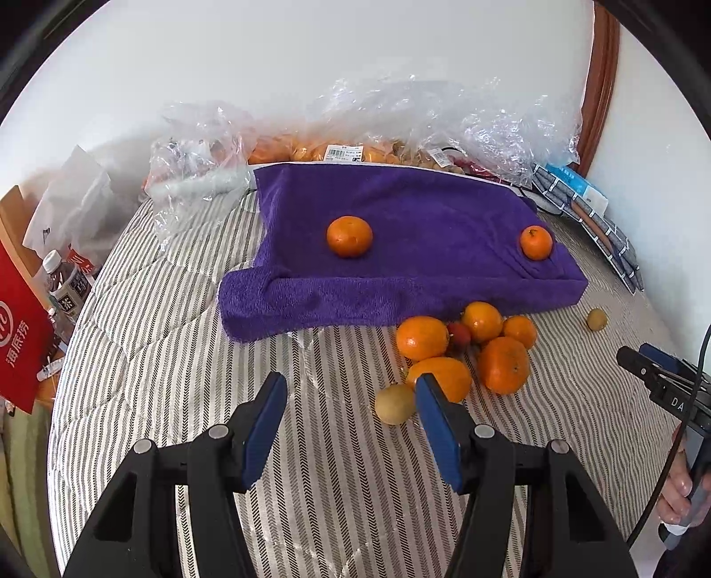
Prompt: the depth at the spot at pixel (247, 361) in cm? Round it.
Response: 18 cm

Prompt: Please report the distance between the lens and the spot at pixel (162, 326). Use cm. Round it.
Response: 19 cm

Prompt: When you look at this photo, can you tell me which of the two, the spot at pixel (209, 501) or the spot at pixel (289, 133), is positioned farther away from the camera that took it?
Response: the spot at pixel (289, 133)

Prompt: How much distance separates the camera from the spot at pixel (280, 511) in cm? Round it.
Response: 12 cm

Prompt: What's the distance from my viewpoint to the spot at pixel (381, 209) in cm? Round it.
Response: 30 cm

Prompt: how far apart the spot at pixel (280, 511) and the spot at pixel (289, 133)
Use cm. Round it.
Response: 48 cm

